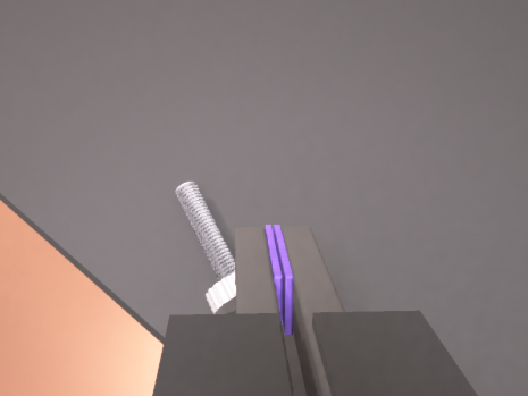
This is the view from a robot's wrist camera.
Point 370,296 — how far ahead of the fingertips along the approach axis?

2.8 centimetres

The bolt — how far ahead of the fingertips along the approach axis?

3.1 centimetres

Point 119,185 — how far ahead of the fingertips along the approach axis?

6.3 centimetres

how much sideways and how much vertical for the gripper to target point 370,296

right: 3.4 centimetres, then down: 2.9 centimetres

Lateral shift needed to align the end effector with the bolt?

left: 1.7 centimetres

